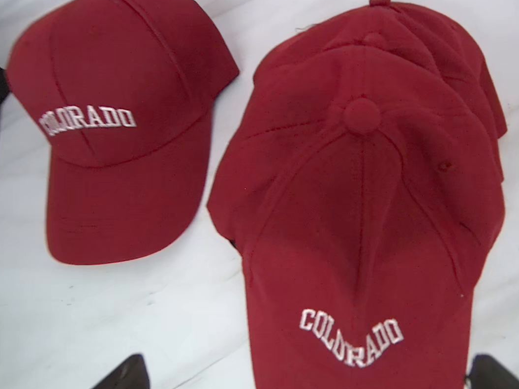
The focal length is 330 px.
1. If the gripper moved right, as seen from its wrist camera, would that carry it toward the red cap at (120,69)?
No.
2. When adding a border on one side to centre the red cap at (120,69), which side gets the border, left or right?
Left.
